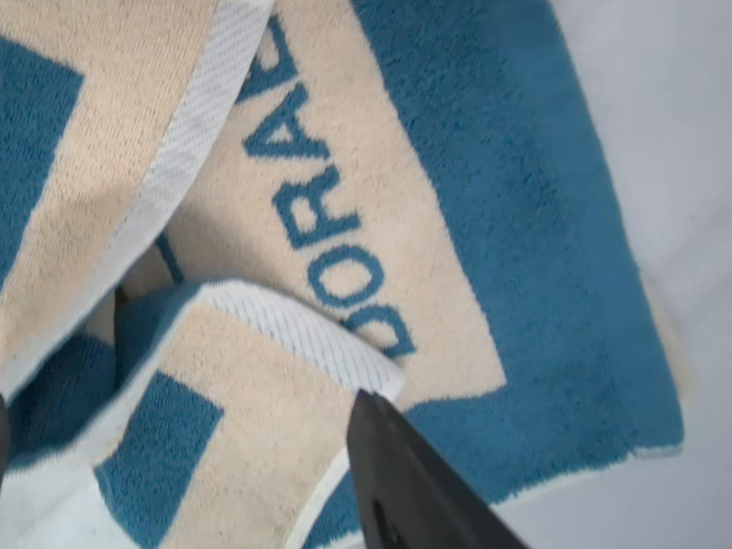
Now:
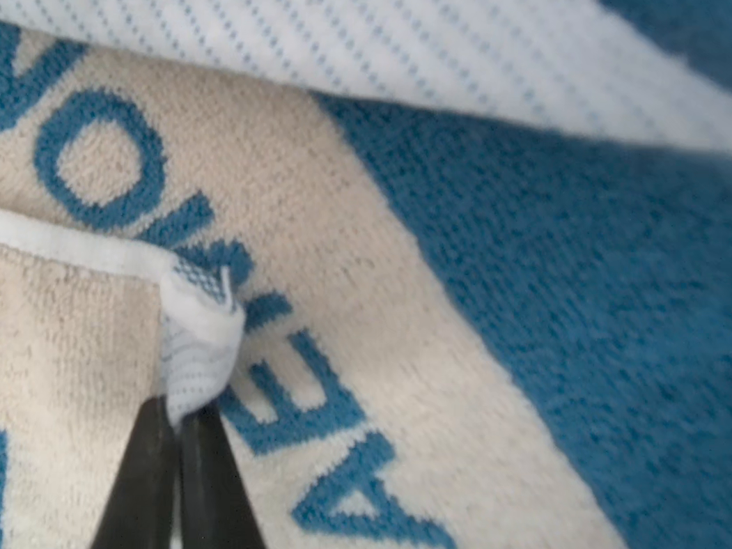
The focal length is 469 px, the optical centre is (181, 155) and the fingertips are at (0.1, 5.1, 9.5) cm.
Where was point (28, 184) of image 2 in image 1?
out of view
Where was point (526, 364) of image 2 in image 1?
[378, 37]
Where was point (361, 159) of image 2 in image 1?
out of view
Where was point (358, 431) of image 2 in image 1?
[292, 82]
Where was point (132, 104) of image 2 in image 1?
out of view
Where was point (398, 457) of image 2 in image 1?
[309, 98]
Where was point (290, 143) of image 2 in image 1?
out of view
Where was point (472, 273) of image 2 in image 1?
out of view
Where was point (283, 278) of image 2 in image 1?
out of view
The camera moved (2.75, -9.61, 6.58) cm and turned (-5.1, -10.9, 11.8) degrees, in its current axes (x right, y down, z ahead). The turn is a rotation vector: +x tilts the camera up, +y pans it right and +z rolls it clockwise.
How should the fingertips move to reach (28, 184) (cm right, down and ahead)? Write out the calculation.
Same point in image 1: out of view, so can't triangulate
Depth by eye ≈ 9.0 cm
Right of the camera = (x - centre x) · depth / focal length = (28 - 181) · 9.0 / 469 = -2.9 cm
Down from the camera = (y - centre y) · depth / focal length = (184 - 155) · 9.0 / 469 = 0.6 cm
From the fingertips = (right, down, depth) - fingertips = (-2.9, 0.6, 9.0) - (0.1, 5.1, 9.5) = (-3.0, -4.5, -0.5) cm
Would the fingertips close on that exact spot? no
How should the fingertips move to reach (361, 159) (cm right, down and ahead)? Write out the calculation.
Same point in image 1: out of view, so can't triangulate
Depth by eye ≈ 8.1 cm
Right of the camera = (x - centre x) · depth / focal length = (361 - 181) · 8.1 / 469 = 3.1 cm
Down from the camera = (y - centre y) · depth / focal length = (159 - 155) · 8.1 / 469 = 0.1 cm
From the fingertips = (right, down, depth) - fingertips = (3.1, 0.1, 8.1) - (0.1, 5.1, 9.5) = (3.0, -5.0, -1.4) cm
Would the fingertips close on that exact spot? no
